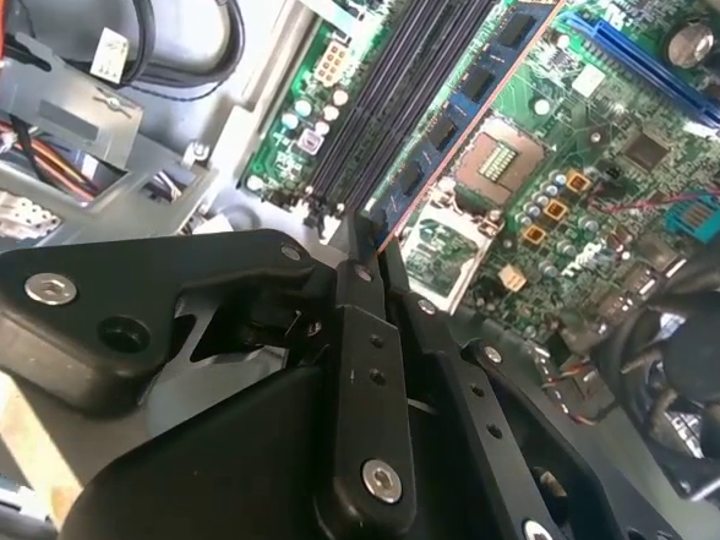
From this vantage point, how far off is the point at (472, 532) in m? Tell me briefly.
From the viewpoint of this photo, the point at (472, 532) is 0.07 meters away.
Give the depth of the point at (270, 273) relative to the camera. In m, please. Tell me briefly.
The camera sees the point at (270, 273) at a depth of 0.10 meters.
0.2 meters: is the point at (550, 288) farther than that from the camera?
Yes.
Range to the point at (254, 83) in m? Tell me briefly.
The point at (254, 83) has a depth from the camera of 0.26 meters.
